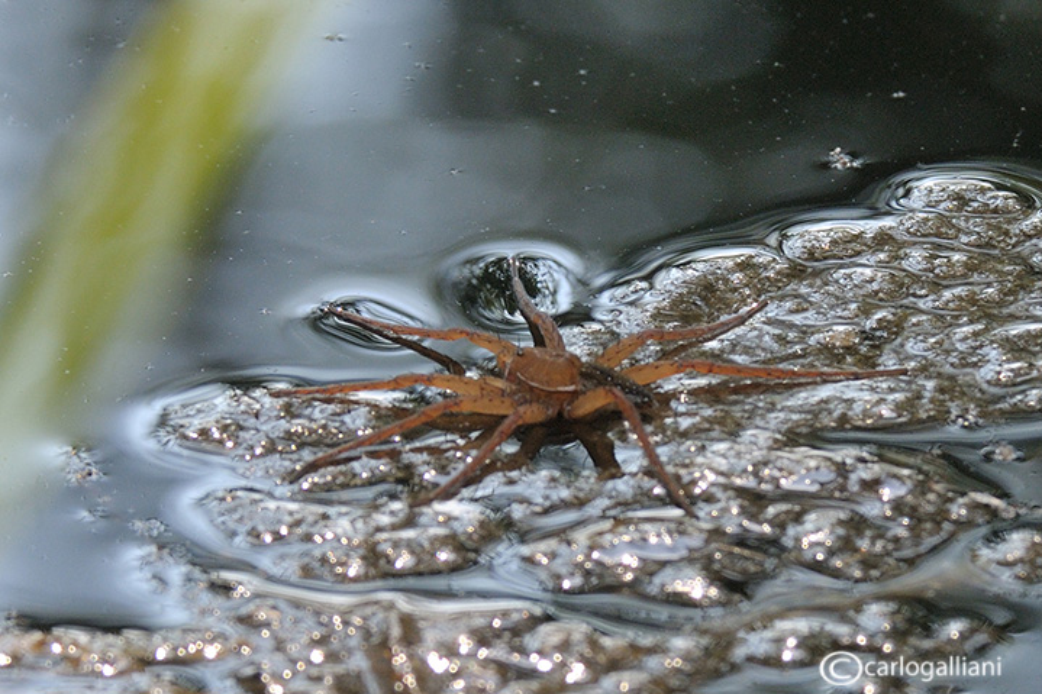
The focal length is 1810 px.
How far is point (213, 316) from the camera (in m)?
0.187
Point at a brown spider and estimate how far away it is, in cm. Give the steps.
Pixel: (544, 389)
Endpoints: (274, 393), (905, 371)
Apparent size = sqrt((905 - 274)**2 + (393 - 371)**2) = 631 px
True size ~ 6.0 cm
Depth = focal length * true size / apparent size = 1810 * 6.0 / 631 = 17.2 cm
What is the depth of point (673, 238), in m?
0.201
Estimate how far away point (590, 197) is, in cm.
20.7
